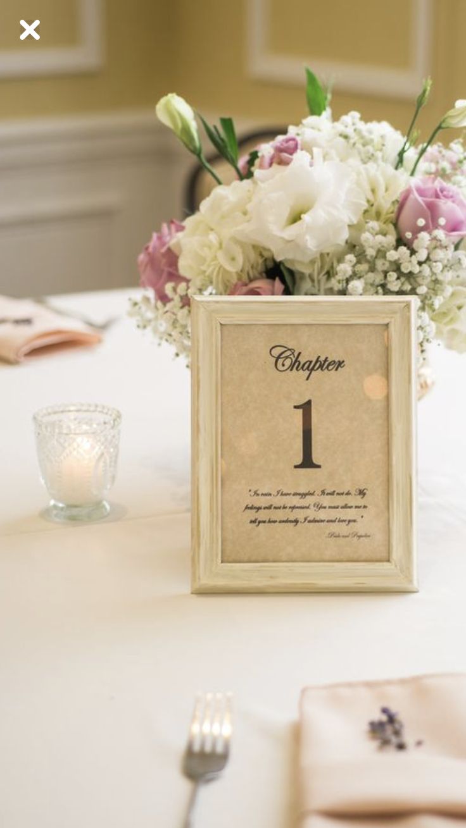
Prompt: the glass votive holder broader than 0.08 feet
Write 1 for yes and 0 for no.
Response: 1

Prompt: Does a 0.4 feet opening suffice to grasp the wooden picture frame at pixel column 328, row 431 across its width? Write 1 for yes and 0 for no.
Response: 0

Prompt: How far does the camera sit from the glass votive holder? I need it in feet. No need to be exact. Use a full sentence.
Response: The estimated depth of the glass votive holder from the camera is 5 feet.

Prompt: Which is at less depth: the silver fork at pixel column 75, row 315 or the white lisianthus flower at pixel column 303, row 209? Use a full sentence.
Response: Of the silver fork at pixel column 75, row 315 and the white lisianthus flower at pixel column 303, row 209, nearest the camera position is the white lisianthus flower.

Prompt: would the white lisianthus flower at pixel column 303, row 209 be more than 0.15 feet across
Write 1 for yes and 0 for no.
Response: 1

